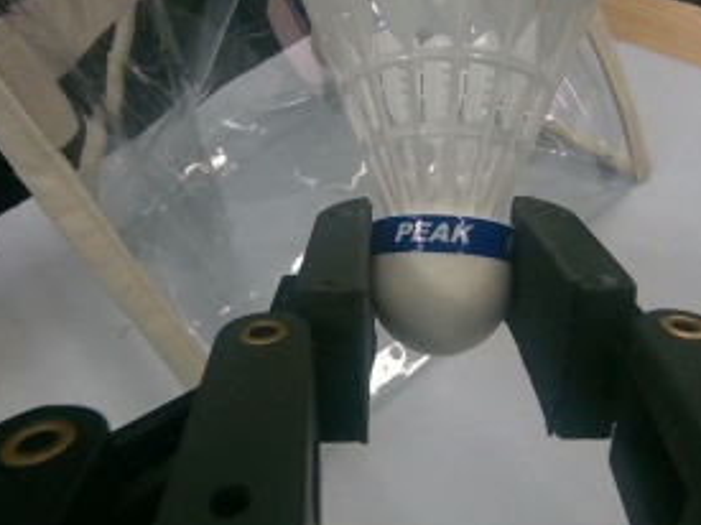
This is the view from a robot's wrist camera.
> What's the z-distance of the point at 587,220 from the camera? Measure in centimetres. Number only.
28.0
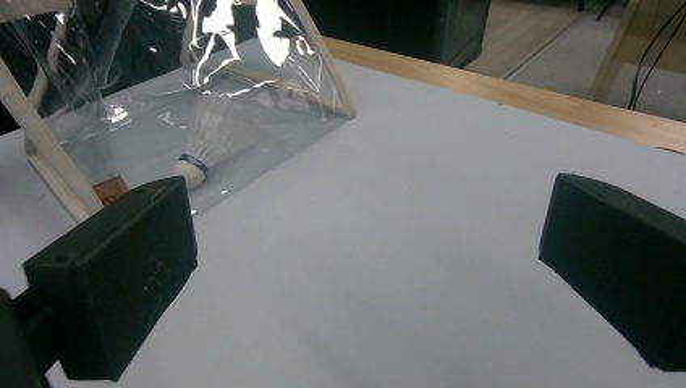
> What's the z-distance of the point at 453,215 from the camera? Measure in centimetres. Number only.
25.9
